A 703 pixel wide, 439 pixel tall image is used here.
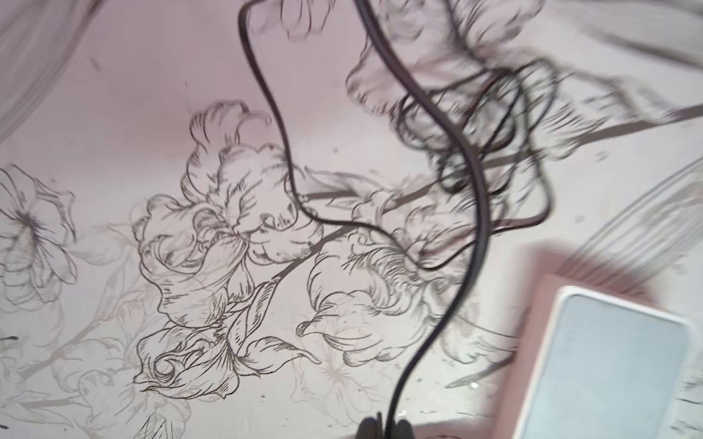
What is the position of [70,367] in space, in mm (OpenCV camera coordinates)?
(-137, 68, 208)

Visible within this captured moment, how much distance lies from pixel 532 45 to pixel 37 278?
0.255 metres

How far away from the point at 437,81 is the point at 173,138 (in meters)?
0.124

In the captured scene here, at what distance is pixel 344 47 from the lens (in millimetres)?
181

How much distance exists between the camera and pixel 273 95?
0.186 metres

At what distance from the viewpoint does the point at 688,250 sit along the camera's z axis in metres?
0.182

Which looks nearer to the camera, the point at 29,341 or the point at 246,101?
the point at 246,101

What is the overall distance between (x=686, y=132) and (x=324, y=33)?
176mm

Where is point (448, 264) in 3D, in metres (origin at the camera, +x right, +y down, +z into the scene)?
(0.047, 0.020, 0.190)

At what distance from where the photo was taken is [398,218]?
189 mm

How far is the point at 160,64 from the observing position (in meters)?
0.187

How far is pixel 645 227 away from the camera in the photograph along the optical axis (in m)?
0.182

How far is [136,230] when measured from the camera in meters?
0.197

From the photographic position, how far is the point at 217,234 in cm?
19.5

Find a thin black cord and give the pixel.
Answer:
(482, 214)

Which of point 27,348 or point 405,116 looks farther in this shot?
point 27,348

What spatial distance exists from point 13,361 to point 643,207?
0.315 meters

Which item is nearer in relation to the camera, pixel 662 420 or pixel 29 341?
pixel 662 420
